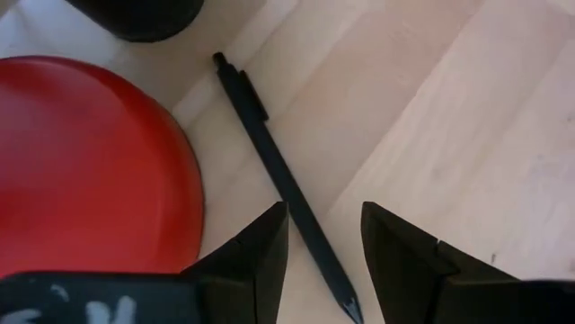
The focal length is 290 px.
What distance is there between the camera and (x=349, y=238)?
137mm

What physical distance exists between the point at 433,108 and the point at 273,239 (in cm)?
11.8

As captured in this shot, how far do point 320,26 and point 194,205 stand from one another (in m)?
0.114

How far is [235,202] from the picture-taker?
0.140 metres

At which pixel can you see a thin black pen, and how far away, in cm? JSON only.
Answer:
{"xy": [269, 148], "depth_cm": 14.1}

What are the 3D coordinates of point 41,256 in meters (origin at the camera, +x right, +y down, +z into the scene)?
(-0.091, 0.033, 0.105)

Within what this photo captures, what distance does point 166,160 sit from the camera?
12.0 centimetres

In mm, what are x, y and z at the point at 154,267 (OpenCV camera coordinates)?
(-51, 39, 109)

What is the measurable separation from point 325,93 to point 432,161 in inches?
2.50

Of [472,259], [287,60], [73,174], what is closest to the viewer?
[472,259]

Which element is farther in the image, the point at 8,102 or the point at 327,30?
the point at 327,30

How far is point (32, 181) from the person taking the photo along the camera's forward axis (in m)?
0.110

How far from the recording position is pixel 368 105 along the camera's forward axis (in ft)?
0.489

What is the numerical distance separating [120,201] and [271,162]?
6.5 cm

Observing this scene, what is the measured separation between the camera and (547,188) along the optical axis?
14.1 centimetres

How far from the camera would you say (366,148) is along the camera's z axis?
0.145m

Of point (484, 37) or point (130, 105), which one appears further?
point (484, 37)

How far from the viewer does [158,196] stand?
0.112m
